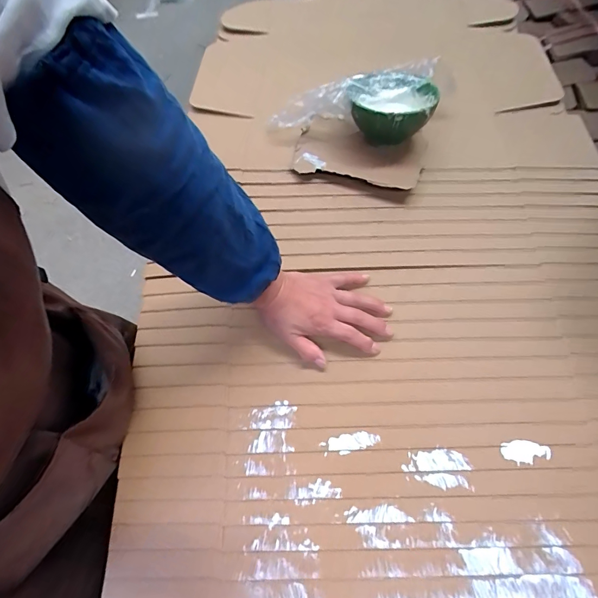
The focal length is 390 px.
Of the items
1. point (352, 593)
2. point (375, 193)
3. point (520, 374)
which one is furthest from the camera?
point (375, 193)

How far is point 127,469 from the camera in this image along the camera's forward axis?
47.1 centimetres

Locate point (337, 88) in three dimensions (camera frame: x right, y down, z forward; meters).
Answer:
(0.058, -0.319, 0.594)

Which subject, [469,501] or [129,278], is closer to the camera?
[469,501]

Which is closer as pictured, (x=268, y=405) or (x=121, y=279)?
(x=268, y=405)

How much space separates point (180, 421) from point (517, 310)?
44.9 centimetres

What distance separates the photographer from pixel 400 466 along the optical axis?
1.448 ft

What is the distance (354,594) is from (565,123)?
797mm

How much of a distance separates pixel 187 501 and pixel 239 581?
3.92 inches

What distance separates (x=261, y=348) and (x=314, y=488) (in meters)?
0.17

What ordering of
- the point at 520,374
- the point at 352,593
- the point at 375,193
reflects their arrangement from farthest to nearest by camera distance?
1. the point at 375,193
2. the point at 520,374
3. the point at 352,593

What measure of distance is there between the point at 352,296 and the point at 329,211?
15.4cm

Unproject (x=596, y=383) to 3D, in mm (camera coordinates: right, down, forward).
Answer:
(353, 100, 463)

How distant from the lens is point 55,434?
1.204ft

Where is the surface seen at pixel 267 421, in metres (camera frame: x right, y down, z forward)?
(-0.038, 0.147, 0.470)

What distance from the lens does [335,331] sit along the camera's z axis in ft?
1.57

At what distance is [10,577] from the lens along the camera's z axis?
1.245 ft

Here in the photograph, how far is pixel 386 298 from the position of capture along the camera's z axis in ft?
1.70

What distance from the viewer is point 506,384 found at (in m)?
0.47

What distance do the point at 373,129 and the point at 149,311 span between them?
1.388ft

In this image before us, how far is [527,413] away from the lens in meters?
0.45

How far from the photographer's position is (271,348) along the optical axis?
19.78 inches
